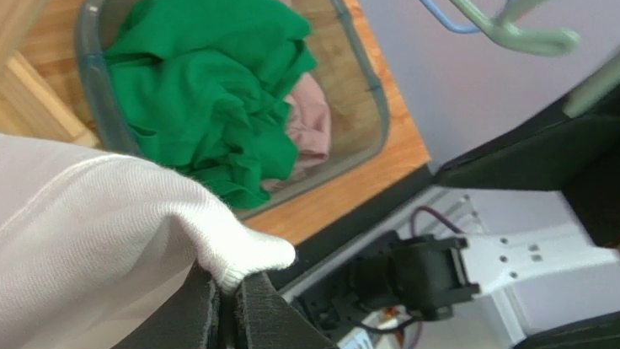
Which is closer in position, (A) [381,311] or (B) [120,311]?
(B) [120,311]

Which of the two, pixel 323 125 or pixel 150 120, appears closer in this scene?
pixel 150 120

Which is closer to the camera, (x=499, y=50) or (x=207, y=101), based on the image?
(x=207, y=101)

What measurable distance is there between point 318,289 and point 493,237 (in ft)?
0.639

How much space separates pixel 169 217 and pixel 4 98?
395 millimetres

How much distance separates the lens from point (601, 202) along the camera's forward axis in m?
0.288

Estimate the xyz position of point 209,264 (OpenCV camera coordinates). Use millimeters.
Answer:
(-22, 19, 115)

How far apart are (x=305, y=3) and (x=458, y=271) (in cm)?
35.5

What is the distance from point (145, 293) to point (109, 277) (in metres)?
0.011

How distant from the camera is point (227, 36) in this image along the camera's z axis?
0.483 metres

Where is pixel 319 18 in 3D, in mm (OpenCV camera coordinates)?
(9, -191, 683)

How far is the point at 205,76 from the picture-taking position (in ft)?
1.521

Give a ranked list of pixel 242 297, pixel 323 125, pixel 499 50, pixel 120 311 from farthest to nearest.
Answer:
pixel 499 50 > pixel 323 125 > pixel 120 311 > pixel 242 297

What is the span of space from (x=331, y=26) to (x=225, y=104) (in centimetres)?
26.9

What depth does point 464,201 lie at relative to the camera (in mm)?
922

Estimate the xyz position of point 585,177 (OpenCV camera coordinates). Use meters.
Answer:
(0.137, 0.002, 0.296)

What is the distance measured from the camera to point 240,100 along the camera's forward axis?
485 millimetres

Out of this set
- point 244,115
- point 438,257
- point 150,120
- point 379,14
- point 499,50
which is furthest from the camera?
point 379,14

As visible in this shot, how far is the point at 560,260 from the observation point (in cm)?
56.6

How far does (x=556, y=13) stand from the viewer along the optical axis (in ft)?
2.452

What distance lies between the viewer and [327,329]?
629mm

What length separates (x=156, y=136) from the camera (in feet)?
1.451
